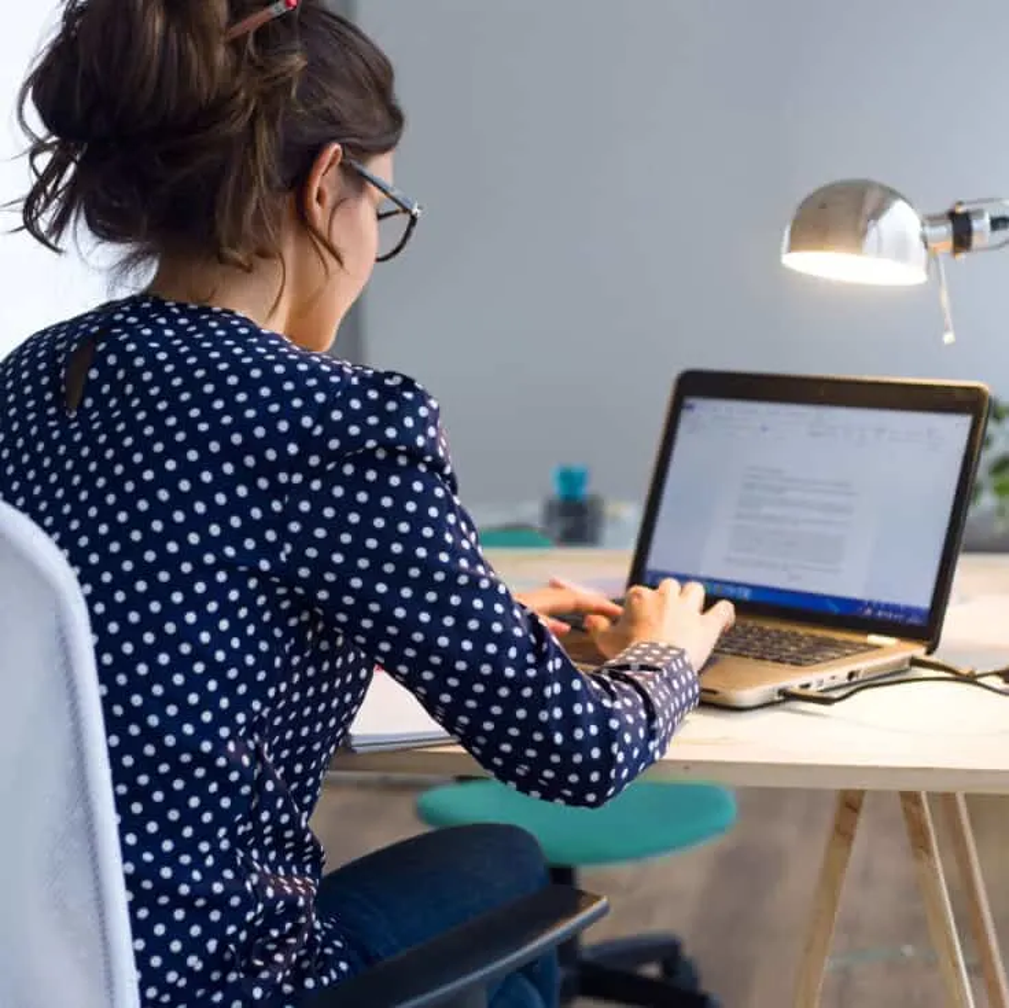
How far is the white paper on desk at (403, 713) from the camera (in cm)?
184.7
